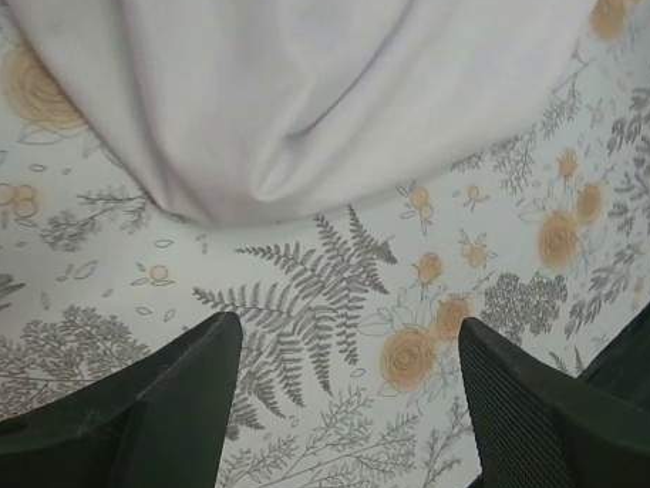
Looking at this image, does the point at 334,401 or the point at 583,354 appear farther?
the point at 583,354

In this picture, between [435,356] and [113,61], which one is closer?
[113,61]

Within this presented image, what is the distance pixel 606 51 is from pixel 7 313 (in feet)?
1.355

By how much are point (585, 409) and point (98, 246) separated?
22.6cm

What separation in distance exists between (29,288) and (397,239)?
0.630 ft

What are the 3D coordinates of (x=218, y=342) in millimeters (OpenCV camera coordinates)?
(-24, 22, 128)

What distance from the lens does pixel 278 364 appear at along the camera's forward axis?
0.302 metres

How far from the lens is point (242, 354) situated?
292 millimetres

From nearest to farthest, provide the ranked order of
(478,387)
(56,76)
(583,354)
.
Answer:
(478,387) < (56,76) < (583,354)

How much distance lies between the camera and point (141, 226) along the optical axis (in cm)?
26.3

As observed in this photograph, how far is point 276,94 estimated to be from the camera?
246mm

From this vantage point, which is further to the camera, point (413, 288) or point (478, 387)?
point (413, 288)

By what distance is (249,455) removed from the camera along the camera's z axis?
299mm

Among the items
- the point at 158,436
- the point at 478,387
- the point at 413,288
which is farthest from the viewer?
the point at 413,288

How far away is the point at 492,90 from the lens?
1.114 feet

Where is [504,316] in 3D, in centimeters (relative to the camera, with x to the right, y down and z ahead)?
(12.3, 5.0, 37.7)

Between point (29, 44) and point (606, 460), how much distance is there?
257 millimetres

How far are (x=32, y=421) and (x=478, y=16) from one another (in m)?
0.334

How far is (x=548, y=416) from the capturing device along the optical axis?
7.9 centimetres

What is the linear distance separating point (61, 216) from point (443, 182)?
211 mm

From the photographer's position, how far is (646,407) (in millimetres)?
466

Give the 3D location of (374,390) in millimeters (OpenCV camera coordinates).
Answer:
(30, 88, 332)

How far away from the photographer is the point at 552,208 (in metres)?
0.389
